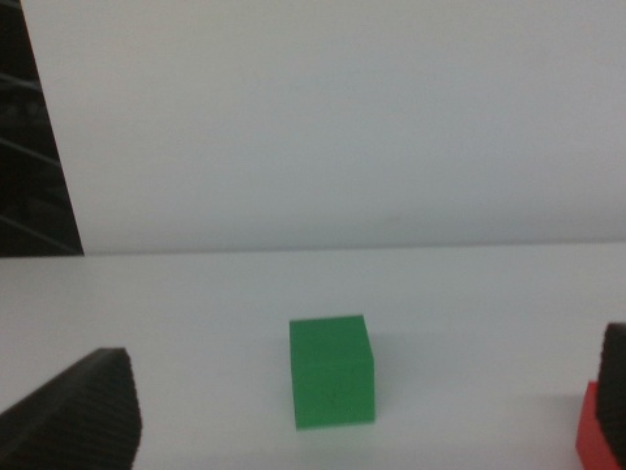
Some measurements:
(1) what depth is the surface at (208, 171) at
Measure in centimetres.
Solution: around 61.6 centimetres
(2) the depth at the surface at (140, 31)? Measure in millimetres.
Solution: around 559 millimetres
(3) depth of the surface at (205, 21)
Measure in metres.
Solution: around 0.551 metres
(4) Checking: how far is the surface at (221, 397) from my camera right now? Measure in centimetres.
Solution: around 39.1 centimetres
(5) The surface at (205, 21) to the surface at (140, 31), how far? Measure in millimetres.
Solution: around 62 millimetres
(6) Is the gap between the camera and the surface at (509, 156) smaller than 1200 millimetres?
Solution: yes
